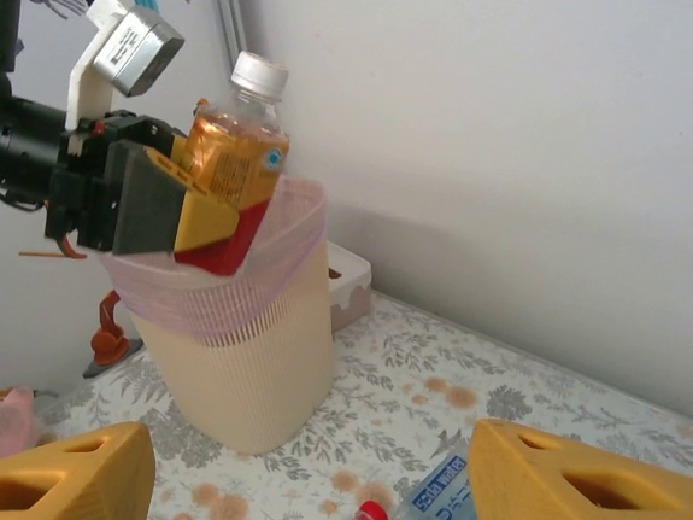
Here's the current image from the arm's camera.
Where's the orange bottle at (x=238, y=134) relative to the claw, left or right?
left

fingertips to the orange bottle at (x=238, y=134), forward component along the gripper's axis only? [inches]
7.9

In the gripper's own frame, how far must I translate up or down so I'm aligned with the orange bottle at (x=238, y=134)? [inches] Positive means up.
0.9

